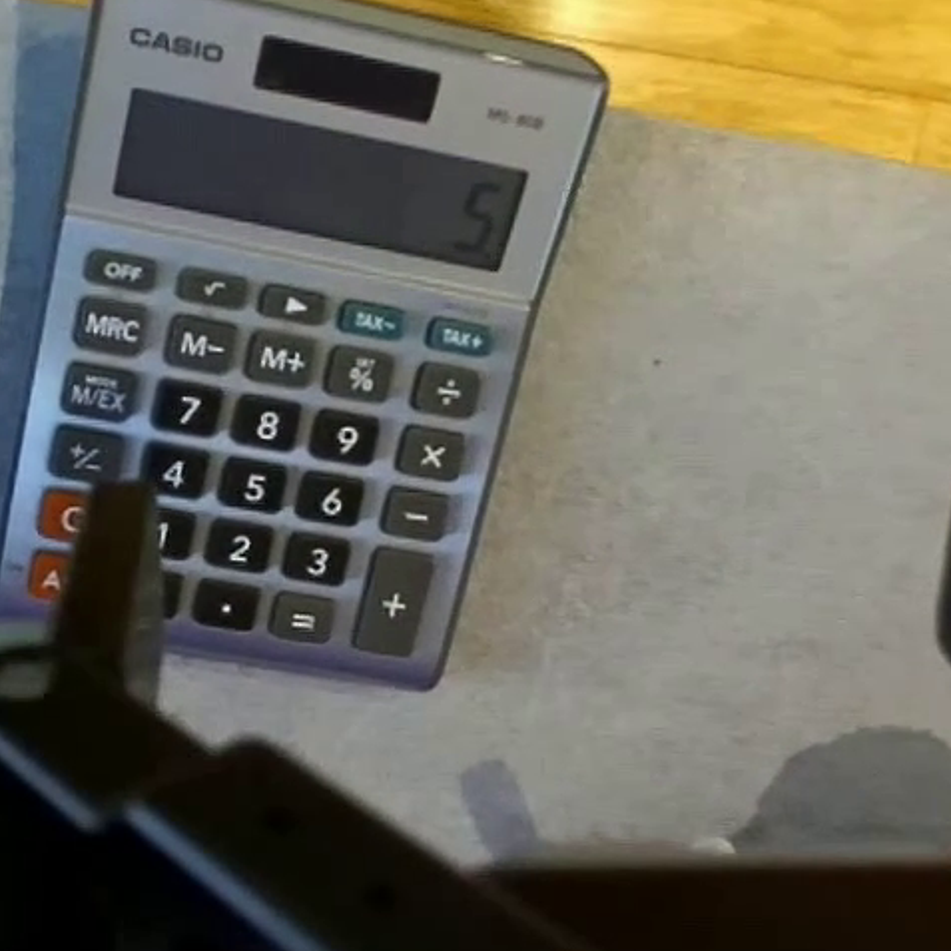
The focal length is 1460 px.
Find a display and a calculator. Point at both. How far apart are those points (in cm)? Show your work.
Display: at (218, 162), depth ~ 29.5 cm
Calculator: at (333, 142), depth ~ 29.5 cm
Offset across the image ~ 2.4 cm
Depth offset = 29.5 - 29.5 = 0.0 cm
Straight-line distance = sqrt(offset across the image**2 + depth offset**2) = sqrt(2.4**2 + 0.0**2) = 2.4 cm
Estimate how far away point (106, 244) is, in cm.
29.8
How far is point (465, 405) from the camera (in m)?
0.31
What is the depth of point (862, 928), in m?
0.09
